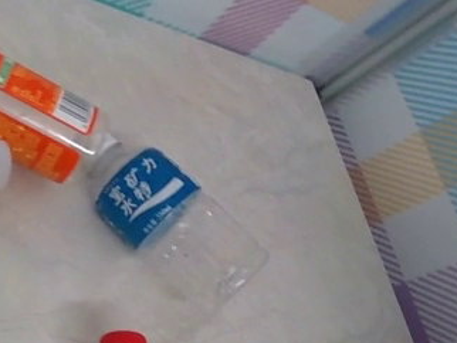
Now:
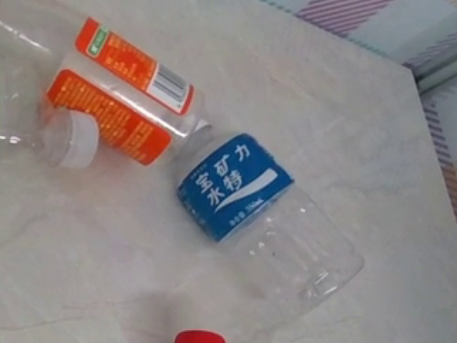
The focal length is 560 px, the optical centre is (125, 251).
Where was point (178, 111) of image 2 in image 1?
[84, 131]
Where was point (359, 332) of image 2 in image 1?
[280, 324]
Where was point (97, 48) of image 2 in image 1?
[3, 79]
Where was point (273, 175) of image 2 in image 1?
[179, 183]
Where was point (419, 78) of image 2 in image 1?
[320, 88]
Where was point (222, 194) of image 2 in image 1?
[134, 205]
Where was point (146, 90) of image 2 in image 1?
[53, 113]
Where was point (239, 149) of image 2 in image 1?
[145, 162]
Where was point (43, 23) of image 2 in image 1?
out of view
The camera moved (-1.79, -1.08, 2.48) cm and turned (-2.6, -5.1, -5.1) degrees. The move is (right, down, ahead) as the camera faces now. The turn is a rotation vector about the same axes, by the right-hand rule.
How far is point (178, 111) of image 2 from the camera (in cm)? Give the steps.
Match in image 1: (84, 131)
Lens distortion: small
Corrected for the turn = (84, 131) rotated by (2.6, 5.1, 5.1) degrees = (146, 103)
Parallax in x = 146 - 178 = -32 px
Pixels from centre = 146 - 125 = 21 px
Depth = (focal length · move right - pixels from centre · move ahead) / parallax = (560 · (-1.79) - 21 · 2.48) / (-32) = (-1002.4 - 52.08) / (-32) = -1054.48 / (-32) = 33.0 cm
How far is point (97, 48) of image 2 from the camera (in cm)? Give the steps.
Match in image 1: (3, 79)
Lens distortion: small
Corrected for the turn = (3, 79) rotated by (2.6, 5.1, 5.1) degrees = (70, 45)
Parallax in x = 70 - 97 = -27 px
Pixels from centre = 70 - 125 = -55 px
Depth = (focal length · move right - pixels from centre · move ahead) / parallax = (560 · (-1.79) - (-55) · 2.48) / (-27) = (-1002.4 - (-136.4)) / (-27) = -866 / (-27) = 32.1 cm
